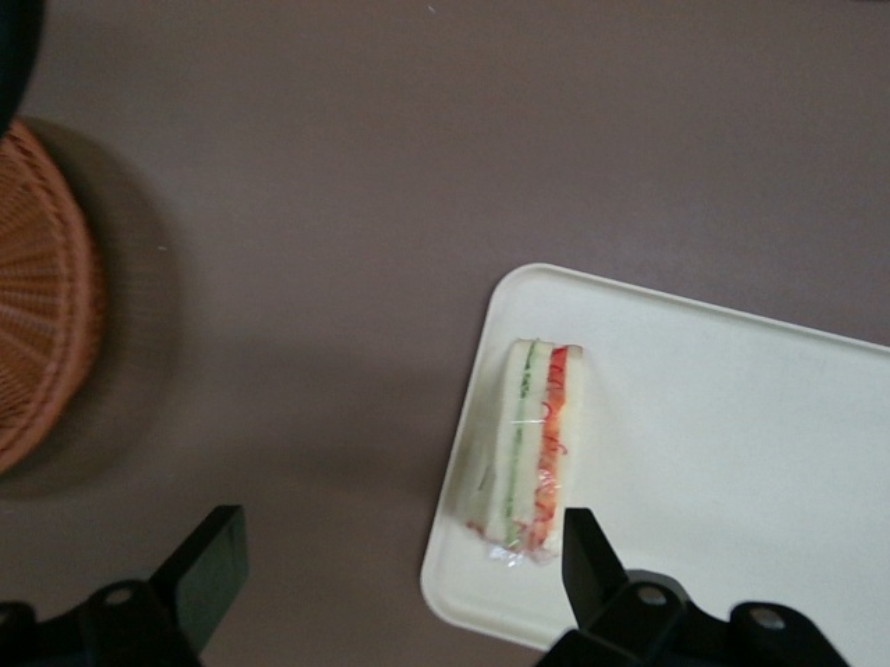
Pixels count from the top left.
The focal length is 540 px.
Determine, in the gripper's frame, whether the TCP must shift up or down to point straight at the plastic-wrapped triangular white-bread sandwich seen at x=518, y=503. down
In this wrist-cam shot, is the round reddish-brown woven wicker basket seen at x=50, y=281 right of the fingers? no
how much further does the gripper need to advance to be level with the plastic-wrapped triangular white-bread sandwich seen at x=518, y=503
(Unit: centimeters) 13.1 centimeters
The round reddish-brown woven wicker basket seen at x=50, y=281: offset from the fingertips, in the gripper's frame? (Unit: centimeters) left 28.4 centimeters / up 5.6 centimeters / forward 25.1 centimeters
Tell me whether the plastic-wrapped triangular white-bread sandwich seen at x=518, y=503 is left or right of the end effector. right
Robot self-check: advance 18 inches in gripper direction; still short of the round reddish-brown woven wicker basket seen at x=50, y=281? no
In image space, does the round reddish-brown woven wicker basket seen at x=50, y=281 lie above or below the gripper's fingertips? above
